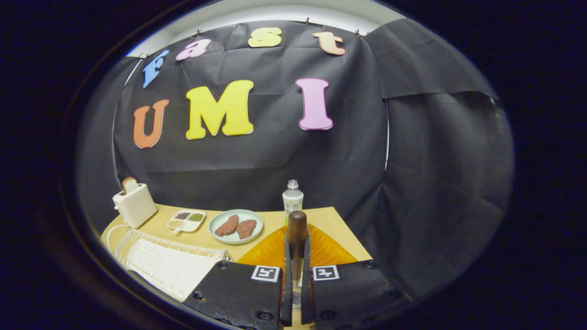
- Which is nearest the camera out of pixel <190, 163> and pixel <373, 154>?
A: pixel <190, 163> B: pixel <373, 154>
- A: pixel <190, 163>
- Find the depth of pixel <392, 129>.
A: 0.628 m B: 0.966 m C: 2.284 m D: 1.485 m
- A: 0.628 m
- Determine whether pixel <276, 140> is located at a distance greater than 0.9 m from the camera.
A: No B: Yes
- A: No
